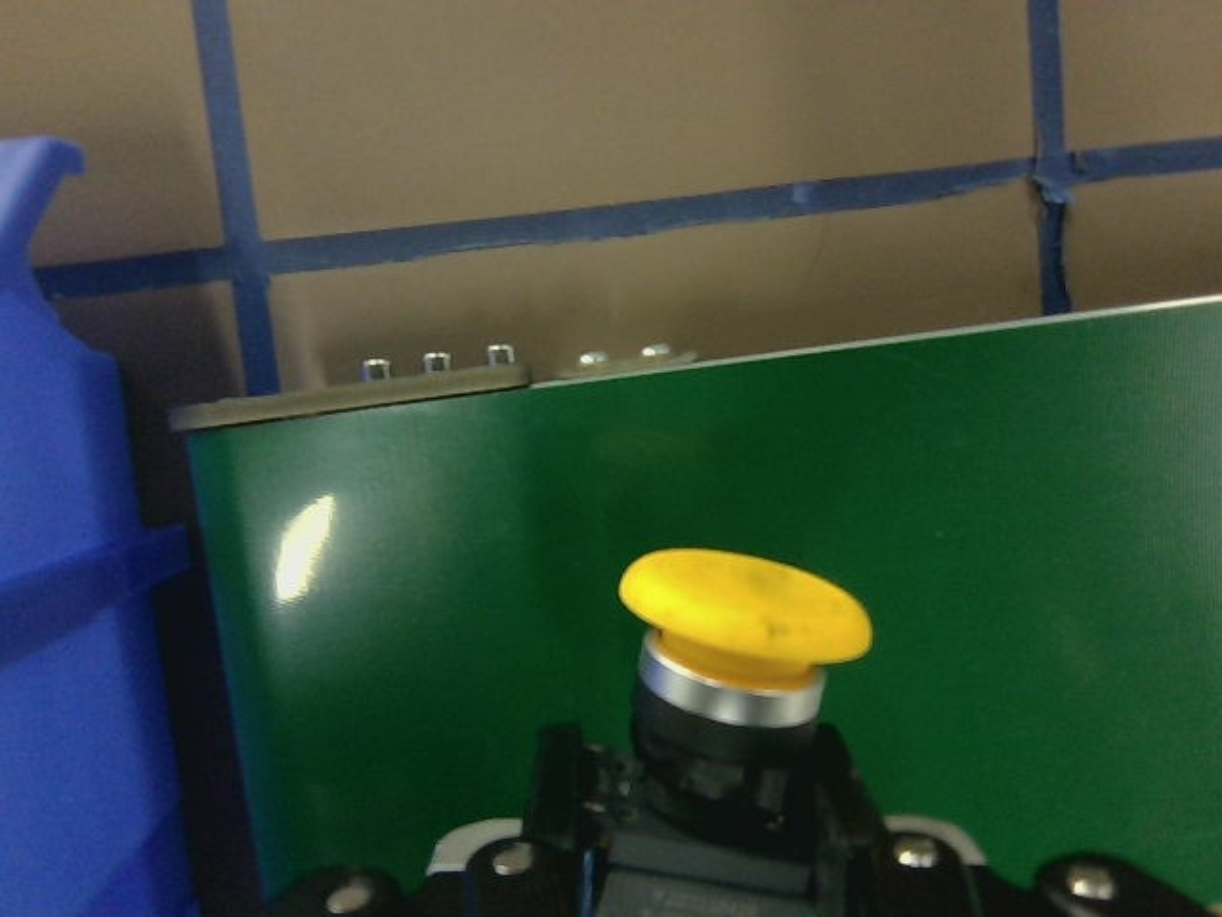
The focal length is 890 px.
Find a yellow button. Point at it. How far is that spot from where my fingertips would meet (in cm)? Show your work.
Where the fingertips would meet: at (684, 779), depth ≈ 16.0 cm
Yellow button: at (749, 621), depth ≈ 13.5 cm
Forward = object depth - fingertip depth = 13.5 - 16.0 = -2.5 cm
Right of the fingertips ≈ 0.8 cm
Down from the fingertips ≈ -3.3 cm
Distance = sqrt(forward^2 + right^2 + down^2) = sqrt((-2.5)^2 + 0.8^2 + (-3.3)^2) = 4.2 cm
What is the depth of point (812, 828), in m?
0.122
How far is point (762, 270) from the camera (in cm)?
27.1
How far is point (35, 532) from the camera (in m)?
0.200
